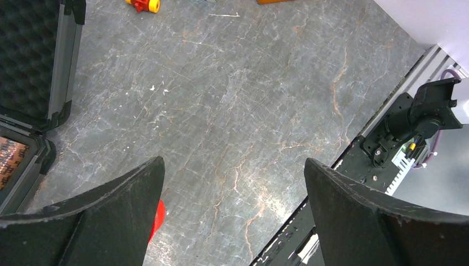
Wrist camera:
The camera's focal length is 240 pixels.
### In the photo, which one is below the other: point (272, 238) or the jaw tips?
Point (272, 238).

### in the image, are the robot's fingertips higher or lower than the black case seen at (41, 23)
Lower.

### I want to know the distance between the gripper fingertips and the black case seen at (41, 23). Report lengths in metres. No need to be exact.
Roughly 0.33 m.

